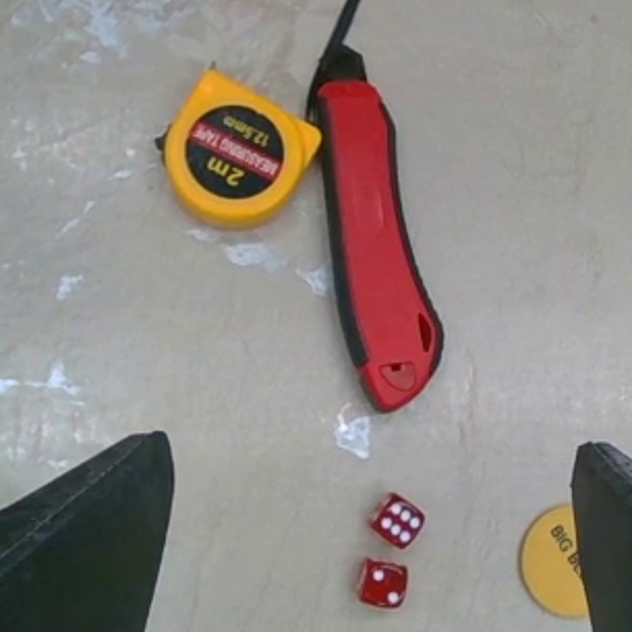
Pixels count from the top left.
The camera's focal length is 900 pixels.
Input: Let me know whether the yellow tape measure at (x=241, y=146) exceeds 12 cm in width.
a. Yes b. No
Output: b
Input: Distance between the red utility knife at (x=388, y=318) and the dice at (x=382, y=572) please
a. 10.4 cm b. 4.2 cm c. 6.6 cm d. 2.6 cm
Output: a
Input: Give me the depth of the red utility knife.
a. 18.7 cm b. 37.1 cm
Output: b
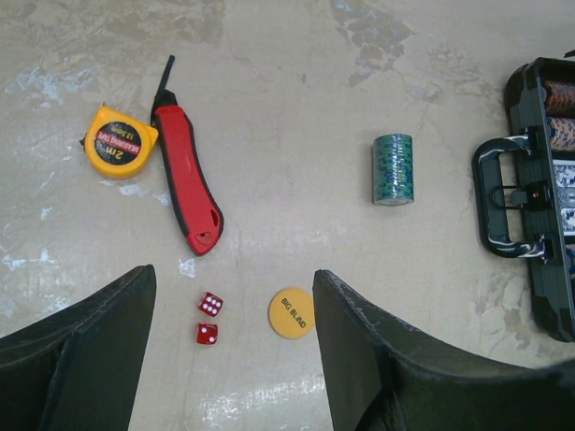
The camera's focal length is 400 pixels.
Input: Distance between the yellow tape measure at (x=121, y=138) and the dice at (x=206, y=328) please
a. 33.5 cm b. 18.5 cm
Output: b
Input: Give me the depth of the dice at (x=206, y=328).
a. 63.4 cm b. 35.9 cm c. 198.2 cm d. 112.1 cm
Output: b
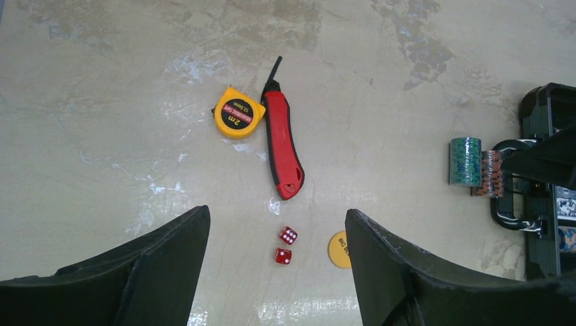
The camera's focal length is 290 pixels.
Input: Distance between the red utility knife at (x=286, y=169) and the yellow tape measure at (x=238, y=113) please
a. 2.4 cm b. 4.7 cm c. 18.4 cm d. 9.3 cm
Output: d
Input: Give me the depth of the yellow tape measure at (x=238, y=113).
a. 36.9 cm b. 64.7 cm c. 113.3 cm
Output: a
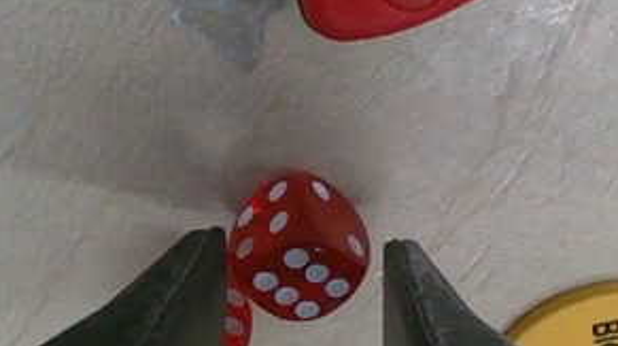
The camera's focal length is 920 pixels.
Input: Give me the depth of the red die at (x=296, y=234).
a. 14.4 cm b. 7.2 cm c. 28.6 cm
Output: a
